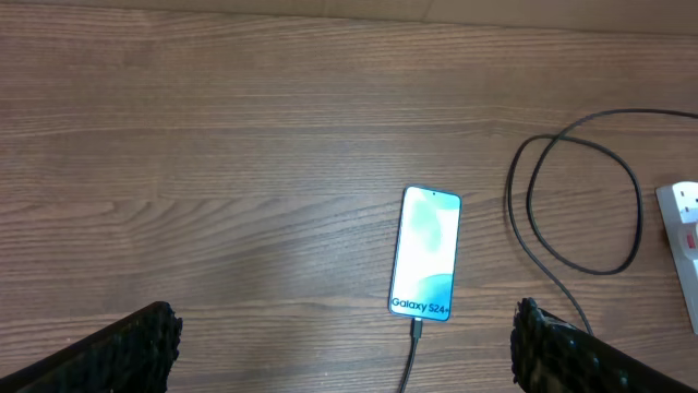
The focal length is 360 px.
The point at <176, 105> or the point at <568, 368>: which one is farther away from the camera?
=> the point at <176, 105>
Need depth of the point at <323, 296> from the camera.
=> approx. 41.5cm
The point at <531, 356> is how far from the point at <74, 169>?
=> approx. 48.6cm
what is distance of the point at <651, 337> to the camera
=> approx. 46.3cm
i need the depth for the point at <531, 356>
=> approx. 8.9cm
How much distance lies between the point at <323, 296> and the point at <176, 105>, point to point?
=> approx. 29.5cm
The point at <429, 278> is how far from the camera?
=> approx. 42.9cm
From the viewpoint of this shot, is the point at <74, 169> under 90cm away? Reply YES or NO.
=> YES
